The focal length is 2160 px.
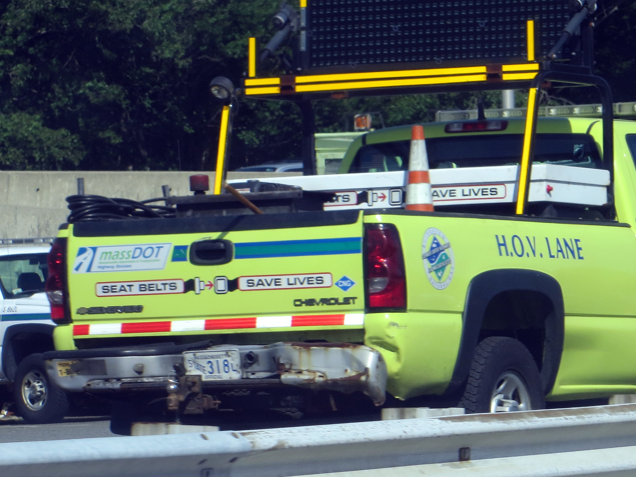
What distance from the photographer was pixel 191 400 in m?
10.1

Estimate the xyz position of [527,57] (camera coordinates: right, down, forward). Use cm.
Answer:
(124, -107, 1278)

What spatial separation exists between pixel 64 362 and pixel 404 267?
80.2 inches

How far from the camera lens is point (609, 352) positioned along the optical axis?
12002 mm

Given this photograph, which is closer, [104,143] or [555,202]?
[555,202]

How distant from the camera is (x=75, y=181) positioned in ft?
114

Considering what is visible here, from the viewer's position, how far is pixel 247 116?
199ft

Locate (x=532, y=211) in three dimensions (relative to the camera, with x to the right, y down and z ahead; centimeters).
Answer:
(121, -15, 1222)

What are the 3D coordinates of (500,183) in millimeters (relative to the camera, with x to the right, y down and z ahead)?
(1005, -305, 11850)

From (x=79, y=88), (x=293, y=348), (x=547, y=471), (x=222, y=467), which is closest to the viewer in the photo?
(x=222, y=467)

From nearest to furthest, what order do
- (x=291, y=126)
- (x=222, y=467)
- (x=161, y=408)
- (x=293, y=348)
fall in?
(x=222, y=467), (x=293, y=348), (x=161, y=408), (x=291, y=126)

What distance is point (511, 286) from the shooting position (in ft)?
34.5

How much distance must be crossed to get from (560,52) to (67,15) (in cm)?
3903

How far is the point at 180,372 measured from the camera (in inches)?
398

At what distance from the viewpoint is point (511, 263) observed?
10609 millimetres

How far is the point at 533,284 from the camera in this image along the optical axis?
10.8 metres

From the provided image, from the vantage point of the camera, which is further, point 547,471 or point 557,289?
point 557,289

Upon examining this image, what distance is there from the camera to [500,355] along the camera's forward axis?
1061cm

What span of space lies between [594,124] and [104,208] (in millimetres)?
3228

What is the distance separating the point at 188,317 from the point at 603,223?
2.77 meters

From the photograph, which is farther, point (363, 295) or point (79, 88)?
point (79, 88)

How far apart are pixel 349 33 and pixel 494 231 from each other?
164 inches

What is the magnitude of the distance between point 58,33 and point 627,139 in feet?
136
